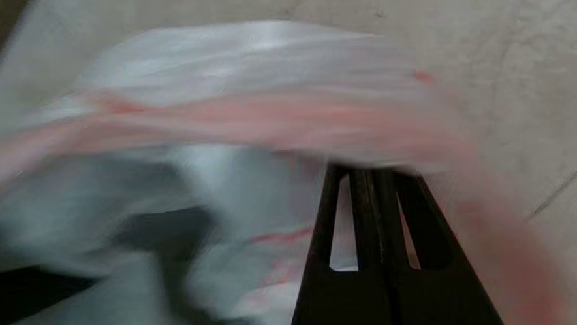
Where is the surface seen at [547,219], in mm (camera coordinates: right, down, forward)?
(224, 50, 344)

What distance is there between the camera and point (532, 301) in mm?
352

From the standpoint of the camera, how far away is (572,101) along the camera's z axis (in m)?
0.330

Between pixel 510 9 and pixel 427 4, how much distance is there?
0.072 meters

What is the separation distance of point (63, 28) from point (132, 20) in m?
0.111

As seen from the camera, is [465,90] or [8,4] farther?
[8,4]

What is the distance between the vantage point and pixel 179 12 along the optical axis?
490mm

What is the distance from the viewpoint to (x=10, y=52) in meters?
0.607

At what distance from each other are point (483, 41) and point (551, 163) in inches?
4.80

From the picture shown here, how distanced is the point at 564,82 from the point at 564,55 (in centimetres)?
2.3

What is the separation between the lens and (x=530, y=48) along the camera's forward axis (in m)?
0.341

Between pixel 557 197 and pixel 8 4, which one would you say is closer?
pixel 557 197

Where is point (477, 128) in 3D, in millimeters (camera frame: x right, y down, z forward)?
(170, -31, 364)

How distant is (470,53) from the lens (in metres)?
0.362

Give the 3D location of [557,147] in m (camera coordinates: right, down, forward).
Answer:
(0.231, -0.013, 0.338)

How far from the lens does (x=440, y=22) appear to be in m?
0.371

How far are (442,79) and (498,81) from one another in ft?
0.160

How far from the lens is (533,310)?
352 millimetres

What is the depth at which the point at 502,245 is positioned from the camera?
1.181 feet

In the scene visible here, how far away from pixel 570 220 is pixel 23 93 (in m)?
0.663
